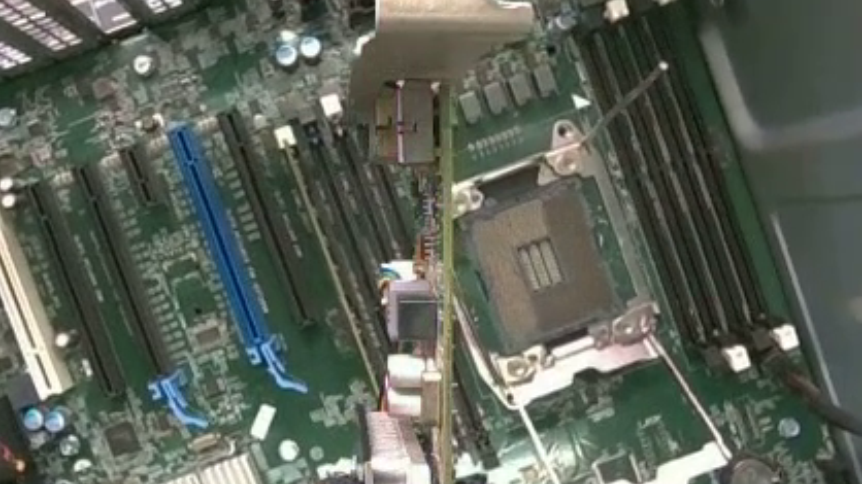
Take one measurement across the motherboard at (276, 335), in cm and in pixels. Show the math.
Real size ≈ 30.7 cm
Edges: (25, 436), (733, 154)
Size in the image = sqrt((733 - 25)^2 + (436 - 154)^2) = 762 px
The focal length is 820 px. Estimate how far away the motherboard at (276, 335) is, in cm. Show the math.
Distance = focal length * real size / size in the image = 820 * 30.7 / 762 = 33.0 cm
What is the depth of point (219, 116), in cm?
31.5
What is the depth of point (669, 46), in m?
0.33
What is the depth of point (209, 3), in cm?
32.3
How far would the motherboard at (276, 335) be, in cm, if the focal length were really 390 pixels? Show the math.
Distance = focal length * real size / size in the image = 390 * 30.7 / 762 = 15.7 cm
